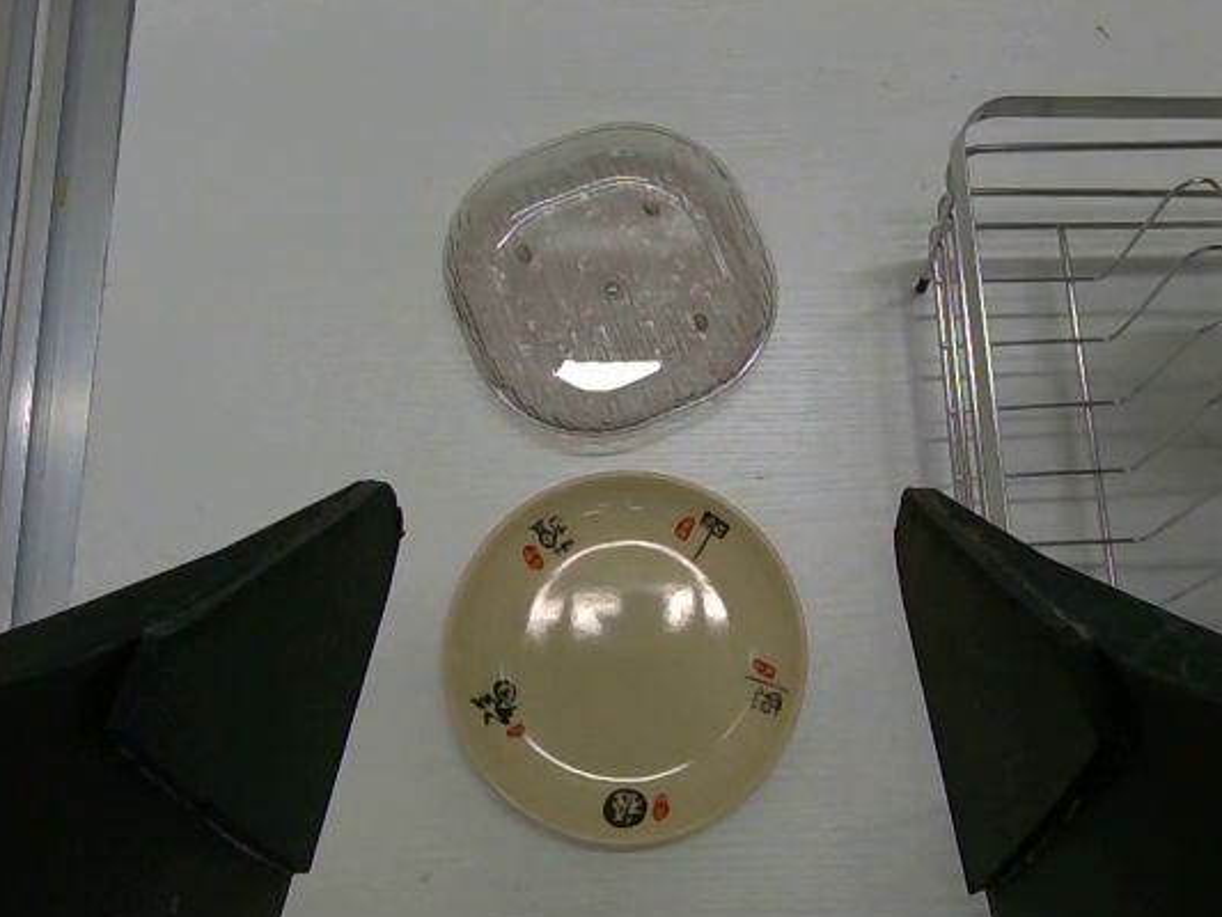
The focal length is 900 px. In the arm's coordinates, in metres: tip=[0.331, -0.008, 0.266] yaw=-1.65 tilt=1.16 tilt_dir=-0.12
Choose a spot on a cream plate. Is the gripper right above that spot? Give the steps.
Cream plate: at (627, 638)
Where the gripper would land: (621, 602)
Offset right in the image ≈ 0.003 m
Offset up in the image ≈ -0.015 m
Image right, in the arm's axes = (cos(yaw), sin(yaw)) = (cos(-1.65), sin(-1.65)) = (-0.079, -0.997)
Image up, in the arm's axes = (-sin(yaw), cos(yaw)) = (0.997, -0.079)
Move = offset right · image right + offset up · image up = 0.003 · (-0.079, -0.997) + (-0.015) · (0.997, -0.079) = (-0.015, -0.002) m
Goal = tip + move = (0.331, -0.008) + (-0.015, -0.002) = (0.316, -0.010) m
Length of the move = √((-0.015)² + (-0.002)²) = 0.015 m
Lined up (within 0.02 m)? 0.015 < 0.02, so yes
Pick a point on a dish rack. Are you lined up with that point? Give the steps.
Dish rack: at (1181, 349)
Where the gripper would land: (621, 602)
Offset right in the image ≈ 0.271 m
Offset up in the image ≈ 0.121 m
Image right, in the arm's axes = (cos(yaw), sin(yaw)) = (cos(-1.65), sin(-1.65)) = (-0.079, -0.997)
Image up, in the arm's axes = (-sin(yaw), cos(yaw)) = (0.997, -0.079)
Move = offset right · image right + offset up · image up = 0.271 · (-0.079, -0.997) + 0.121 · (0.997, -0.079) = (0.099, -0.280) m
Goal = tip + move = (0.331, -0.008) + (0.099, -0.280) = (0.430, -0.288) m
Length of the move = √(0.099² + (-0.280)²) = 0.297 m
Lined up (within 0.02 m)? 0.297 ≥ 0.02, so no
